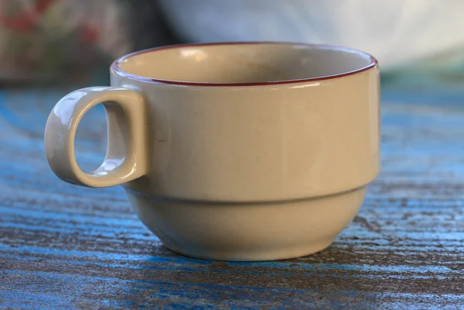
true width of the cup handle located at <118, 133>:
1.2 inches
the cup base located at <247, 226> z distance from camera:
13.7 inches
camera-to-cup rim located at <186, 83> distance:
13.4 inches
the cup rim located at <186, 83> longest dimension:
3.4 inches
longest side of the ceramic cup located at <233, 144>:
4.1 inches
